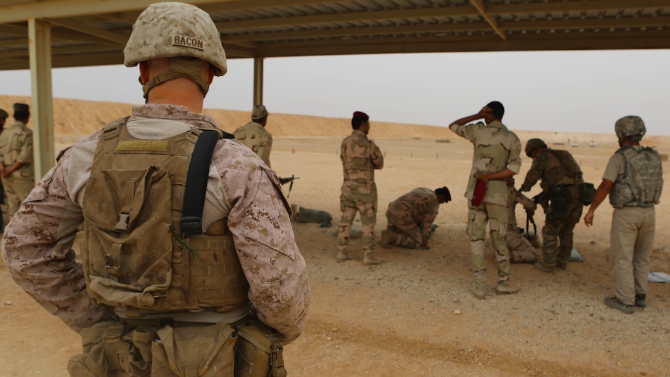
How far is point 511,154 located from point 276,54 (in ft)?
16.4

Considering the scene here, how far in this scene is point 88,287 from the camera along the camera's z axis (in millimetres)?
1568

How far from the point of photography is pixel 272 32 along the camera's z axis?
7.54m

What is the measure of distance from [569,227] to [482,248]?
65.5 inches

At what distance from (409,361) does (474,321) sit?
1102 millimetres

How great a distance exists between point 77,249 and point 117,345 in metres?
5.73

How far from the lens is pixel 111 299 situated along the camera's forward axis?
1450 millimetres

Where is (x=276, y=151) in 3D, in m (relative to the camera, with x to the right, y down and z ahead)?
(-3.59, -2.30, 28.69)

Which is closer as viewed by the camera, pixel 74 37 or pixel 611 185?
pixel 611 185

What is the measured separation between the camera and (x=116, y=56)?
938cm

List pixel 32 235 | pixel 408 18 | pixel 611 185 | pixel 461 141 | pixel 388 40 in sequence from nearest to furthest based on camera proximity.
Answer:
1. pixel 32 235
2. pixel 611 185
3. pixel 408 18
4. pixel 388 40
5. pixel 461 141

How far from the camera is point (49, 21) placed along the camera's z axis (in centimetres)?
569

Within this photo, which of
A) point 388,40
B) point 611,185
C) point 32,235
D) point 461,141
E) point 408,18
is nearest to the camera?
point 32,235

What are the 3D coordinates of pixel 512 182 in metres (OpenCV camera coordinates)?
(2.42, -0.08, 6.35)

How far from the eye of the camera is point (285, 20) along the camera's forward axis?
6469 millimetres

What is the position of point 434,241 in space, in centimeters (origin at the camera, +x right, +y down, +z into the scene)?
(164, 87, 767)

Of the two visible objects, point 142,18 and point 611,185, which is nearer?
point 142,18

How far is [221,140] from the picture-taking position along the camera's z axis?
152 centimetres

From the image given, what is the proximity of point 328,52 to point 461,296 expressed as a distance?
189 inches

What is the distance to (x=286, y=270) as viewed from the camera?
1.50m

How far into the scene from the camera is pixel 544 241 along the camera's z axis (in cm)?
607

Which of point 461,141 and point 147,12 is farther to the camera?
point 461,141

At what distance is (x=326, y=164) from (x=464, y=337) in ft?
55.7
